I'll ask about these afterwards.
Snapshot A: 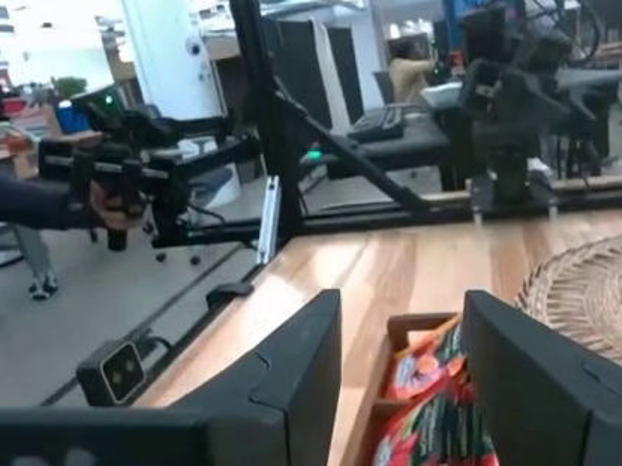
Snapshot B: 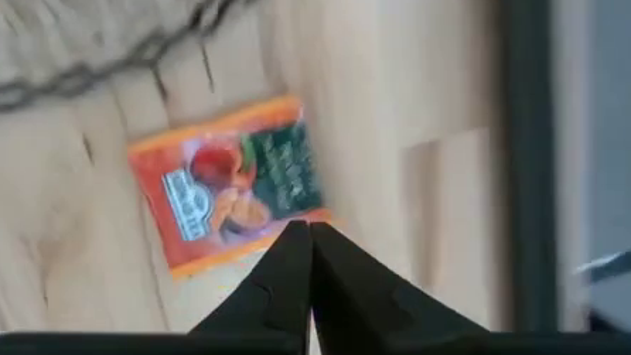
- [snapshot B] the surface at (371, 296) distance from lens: 7.1 cm
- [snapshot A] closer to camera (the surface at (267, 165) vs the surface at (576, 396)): The surface at (576, 396)
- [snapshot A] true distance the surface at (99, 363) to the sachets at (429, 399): 29.6 cm
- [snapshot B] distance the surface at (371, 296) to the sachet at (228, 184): 13.6 cm
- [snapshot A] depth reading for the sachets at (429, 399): 27.3 cm
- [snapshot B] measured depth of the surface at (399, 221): 22.9 cm
